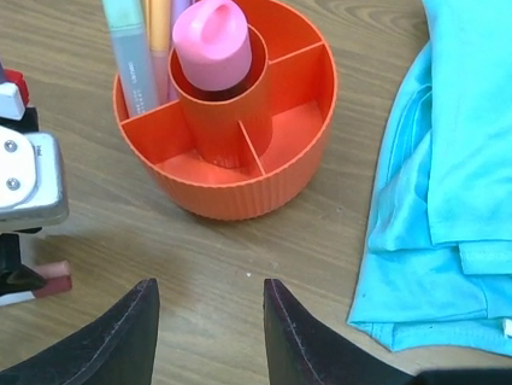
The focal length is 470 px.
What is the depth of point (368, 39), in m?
0.42
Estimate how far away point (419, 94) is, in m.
0.38
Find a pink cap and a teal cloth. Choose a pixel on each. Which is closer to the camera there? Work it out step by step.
Pink cap: at (210, 33), depth ≈ 25.2 cm
Teal cloth: at (488, 228), depth ≈ 34.1 cm
Depths: 25.2 < 34.1
Closer: pink cap
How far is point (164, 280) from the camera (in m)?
0.38
